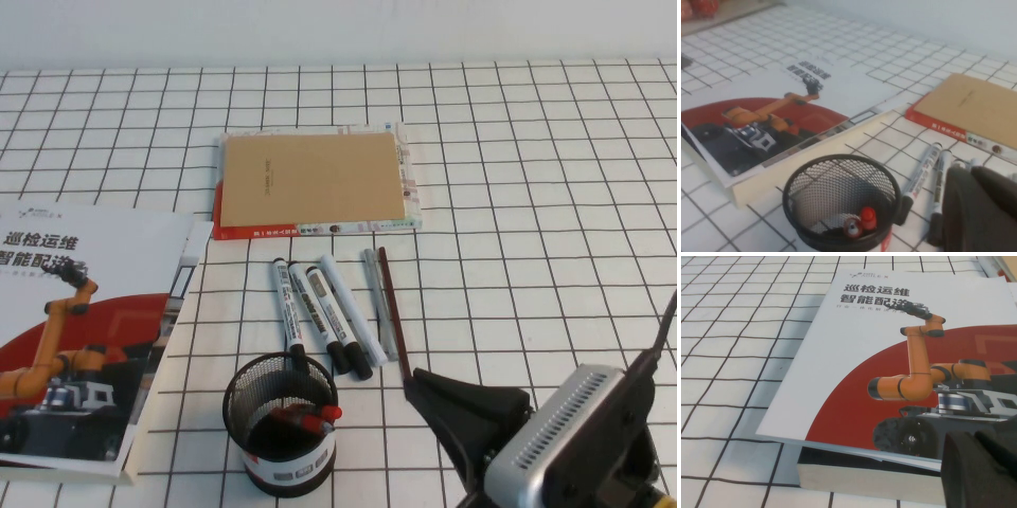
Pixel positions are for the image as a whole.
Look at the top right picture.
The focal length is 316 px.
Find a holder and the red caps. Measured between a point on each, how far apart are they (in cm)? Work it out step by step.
Holder: at (804, 197), depth ≈ 27.1 cm
Red caps: at (867, 217), depth ≈ 25.6 cm
Difference in the image plane ≈ 5.4 cm
Depth difference = 27.1 − 25.6 = 1.5 cm
Distance = √(difference in the image plane² + depth difference²) = √(5.4² + 1.5²) = 5.6 cm
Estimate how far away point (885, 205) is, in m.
0.266
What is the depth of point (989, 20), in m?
0.692
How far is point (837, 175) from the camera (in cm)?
28.3
